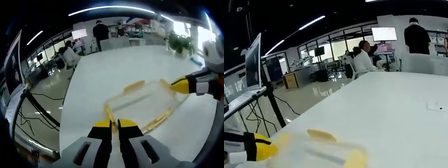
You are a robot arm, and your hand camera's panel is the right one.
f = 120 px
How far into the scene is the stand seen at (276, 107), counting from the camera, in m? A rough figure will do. 0.62 m
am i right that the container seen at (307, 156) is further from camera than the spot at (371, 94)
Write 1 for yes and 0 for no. 0
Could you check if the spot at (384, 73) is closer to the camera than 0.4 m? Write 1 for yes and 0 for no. 0
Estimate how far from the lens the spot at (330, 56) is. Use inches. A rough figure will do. 219 in
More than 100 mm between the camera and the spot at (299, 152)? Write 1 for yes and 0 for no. 1
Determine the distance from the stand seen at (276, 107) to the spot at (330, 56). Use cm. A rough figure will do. 516 cm
